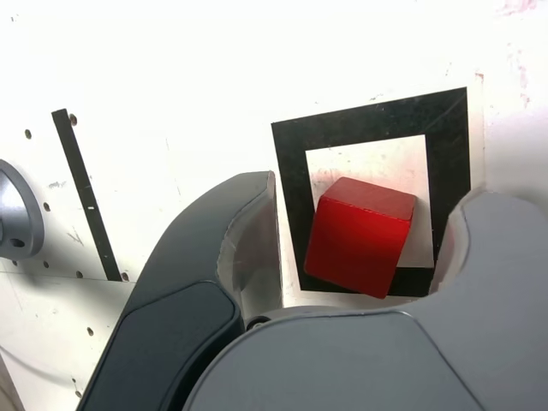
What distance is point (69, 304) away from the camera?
34.2 centimetres

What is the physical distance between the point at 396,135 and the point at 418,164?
1.8 centimetres

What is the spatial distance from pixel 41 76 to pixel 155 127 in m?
0.117

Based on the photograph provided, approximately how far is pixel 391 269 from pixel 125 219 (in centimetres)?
20.8

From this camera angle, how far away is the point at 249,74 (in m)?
0.187

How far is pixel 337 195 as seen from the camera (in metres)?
0.155

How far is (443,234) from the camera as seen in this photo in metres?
0.169

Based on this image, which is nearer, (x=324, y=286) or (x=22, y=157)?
(x=324, y=286)

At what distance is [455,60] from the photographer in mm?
145

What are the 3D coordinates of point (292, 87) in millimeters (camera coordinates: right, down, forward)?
(11, -63, 179)

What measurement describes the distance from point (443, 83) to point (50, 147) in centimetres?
29.5

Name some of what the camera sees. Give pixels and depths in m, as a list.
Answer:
- small solid red cube [361,235]: 0.149 m

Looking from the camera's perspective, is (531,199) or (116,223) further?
(116,223)

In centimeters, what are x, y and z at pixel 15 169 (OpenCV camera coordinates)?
(-23.9, -3.4, 31.0)

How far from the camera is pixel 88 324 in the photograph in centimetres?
33.8

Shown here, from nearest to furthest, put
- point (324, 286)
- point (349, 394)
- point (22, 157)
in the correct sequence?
point (349, 394), point (324, 286), point (22, 157)

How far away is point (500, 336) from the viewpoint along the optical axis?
5.5cm

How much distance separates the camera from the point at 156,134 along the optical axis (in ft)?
0.746
